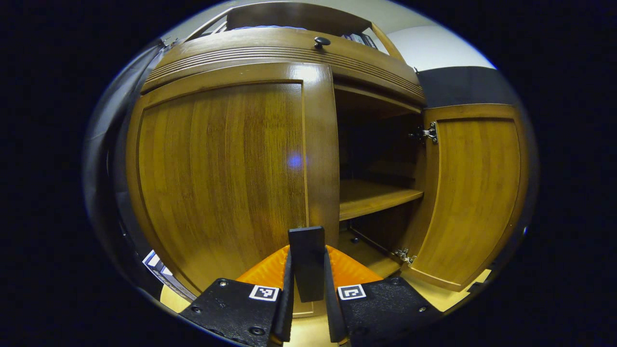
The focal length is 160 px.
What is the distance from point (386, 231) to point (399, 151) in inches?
11.11

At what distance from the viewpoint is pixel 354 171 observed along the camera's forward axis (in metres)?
0.51

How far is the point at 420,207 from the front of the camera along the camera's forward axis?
0.29 meters

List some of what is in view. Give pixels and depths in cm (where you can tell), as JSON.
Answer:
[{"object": "shelf", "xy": [371, 195], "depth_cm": 29.7}, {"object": "round knob", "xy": [321, 42]}]

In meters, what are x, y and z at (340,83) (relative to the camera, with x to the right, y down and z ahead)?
(0.047, -0.157, 0.187)

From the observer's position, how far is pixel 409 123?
0.942ft

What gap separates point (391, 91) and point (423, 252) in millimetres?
421

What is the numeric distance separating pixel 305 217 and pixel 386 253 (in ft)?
1.40

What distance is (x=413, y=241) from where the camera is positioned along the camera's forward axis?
0.30m

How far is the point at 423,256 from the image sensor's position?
26.0 centimetres

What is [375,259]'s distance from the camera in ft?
1.30

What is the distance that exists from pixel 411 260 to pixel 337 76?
1.671 ft

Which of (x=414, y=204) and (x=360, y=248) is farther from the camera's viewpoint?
(x=360, y=248)

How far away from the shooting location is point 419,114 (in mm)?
254

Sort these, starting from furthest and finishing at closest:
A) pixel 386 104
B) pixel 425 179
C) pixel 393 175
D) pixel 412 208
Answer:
pixel 393 175 > pixel 412 208 > pixel 425 179 > pixel 386 104

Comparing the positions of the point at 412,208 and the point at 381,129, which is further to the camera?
the point at 381,129

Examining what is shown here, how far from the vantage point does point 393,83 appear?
203mm

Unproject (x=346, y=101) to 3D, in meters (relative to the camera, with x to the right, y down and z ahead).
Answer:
(0.068, -0.155, 0.243)
